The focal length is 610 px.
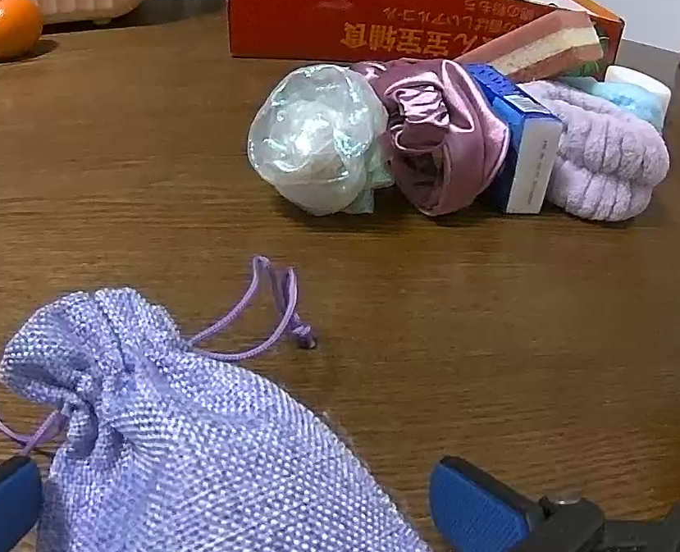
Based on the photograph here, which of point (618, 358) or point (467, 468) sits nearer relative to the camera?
point (467, 468)

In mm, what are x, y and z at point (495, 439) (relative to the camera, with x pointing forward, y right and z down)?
(189, 51, 51)

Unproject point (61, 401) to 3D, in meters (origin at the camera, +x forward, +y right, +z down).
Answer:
(0.139, -0.069, 0.031)

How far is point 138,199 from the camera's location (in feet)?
0.915

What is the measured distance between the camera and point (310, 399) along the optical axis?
0.638ft

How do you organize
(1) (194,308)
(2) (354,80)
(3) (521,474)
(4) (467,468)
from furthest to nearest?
(2) (354,80)
(1) (194,308)
(3) (521,474)
(4) (467,468)

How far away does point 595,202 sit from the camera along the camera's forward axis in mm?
297

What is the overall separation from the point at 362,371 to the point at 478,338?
0.050m

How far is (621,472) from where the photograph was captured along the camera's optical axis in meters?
0.183

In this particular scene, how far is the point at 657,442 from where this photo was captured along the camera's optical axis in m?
0.195

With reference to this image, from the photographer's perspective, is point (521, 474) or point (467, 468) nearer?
point (467, 468)

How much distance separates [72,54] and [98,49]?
0.074ft

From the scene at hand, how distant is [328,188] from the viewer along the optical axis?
0.256 m

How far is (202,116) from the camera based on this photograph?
35.8 centimetres

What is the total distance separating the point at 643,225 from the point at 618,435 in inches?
6.37

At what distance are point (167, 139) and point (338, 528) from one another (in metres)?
0.272

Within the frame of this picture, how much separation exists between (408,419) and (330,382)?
2.9cm

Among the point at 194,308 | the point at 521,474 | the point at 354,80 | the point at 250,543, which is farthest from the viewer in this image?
the point at 354,80

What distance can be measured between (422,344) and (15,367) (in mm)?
139

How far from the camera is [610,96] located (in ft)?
1.096

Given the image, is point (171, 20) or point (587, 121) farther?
point (171, 20)

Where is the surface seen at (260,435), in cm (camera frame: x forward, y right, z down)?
(12.2, -1.6, 3.3)

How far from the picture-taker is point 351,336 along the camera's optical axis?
22.0 cm
